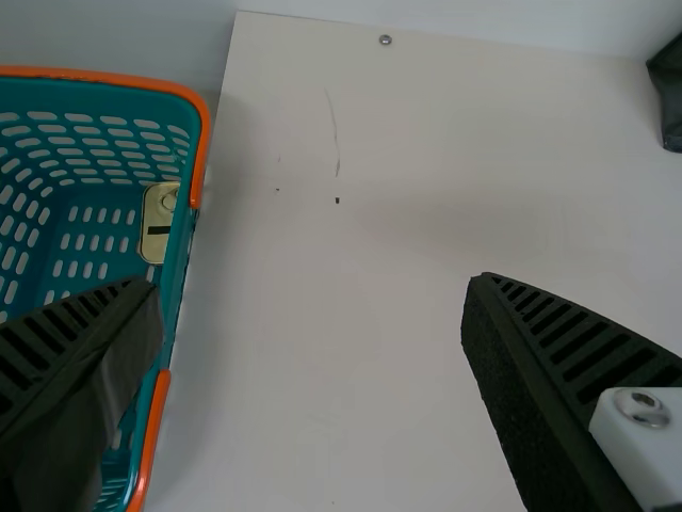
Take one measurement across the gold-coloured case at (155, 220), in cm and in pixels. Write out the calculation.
True span ≈ 9.7 cm
Endpoints: (147, 261), (163, 182)
Span in the image = √((163 − 147)² + (261 − 182)²) = 81 px
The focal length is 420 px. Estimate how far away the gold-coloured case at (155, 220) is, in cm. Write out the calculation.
Depth = focal length × true span ÷ span in the image = 420 × 9.7 ÷ 81 = 50.3 cm
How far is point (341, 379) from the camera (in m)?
0.35
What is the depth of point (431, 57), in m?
0.47
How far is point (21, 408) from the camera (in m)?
0.07
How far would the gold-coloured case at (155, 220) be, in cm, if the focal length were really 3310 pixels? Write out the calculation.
Depth = focal length × true span ÷ span in the image = 3310 × 9.7 ÷ 81 = 396.4 cm
